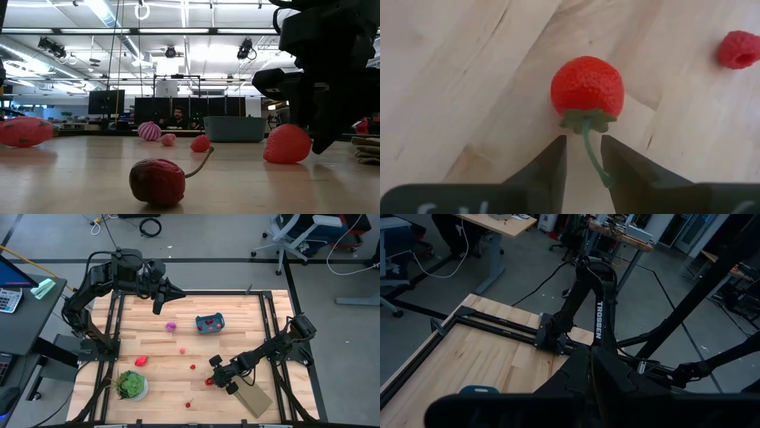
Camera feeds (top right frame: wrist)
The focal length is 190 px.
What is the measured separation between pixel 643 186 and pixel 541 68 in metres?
0.089

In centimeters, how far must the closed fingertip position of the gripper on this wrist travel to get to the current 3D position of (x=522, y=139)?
3.9

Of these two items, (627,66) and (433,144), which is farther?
(627,66)

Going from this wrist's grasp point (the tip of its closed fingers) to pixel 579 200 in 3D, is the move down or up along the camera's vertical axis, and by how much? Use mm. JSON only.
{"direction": "down", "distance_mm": 37}

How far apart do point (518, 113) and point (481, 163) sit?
3.6 cm

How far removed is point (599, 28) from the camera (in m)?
0.132

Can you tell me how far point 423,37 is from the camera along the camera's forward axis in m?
0.115

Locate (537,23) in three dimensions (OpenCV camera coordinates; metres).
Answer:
(-0.021, -0.056, 0.126)

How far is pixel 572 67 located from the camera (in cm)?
9.5

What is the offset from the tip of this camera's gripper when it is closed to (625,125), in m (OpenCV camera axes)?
(0.026, -0.007, 0.016)

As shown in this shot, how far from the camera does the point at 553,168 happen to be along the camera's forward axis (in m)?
0.067

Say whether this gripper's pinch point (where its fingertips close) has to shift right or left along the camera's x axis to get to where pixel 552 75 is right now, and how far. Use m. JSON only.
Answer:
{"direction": "left", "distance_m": 0.021}

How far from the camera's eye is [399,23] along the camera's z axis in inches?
4.48

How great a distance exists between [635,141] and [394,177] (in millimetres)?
140

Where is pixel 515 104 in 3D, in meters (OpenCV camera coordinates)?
(-0.032, -0.002, 0.117)

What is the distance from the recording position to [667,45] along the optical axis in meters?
0.137

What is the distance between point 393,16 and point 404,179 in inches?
3.73

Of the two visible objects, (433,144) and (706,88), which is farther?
(706,88)

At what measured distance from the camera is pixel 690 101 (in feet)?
0.440

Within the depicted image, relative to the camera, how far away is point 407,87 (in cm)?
11.0

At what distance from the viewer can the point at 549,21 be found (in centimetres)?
12.7

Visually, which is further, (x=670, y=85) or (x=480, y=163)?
(x=670, y=85)

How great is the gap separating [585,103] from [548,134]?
0.123 ft

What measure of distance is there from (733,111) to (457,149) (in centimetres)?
18.6

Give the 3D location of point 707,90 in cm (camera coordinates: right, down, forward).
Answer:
(10.0, -1.3, 13.7)
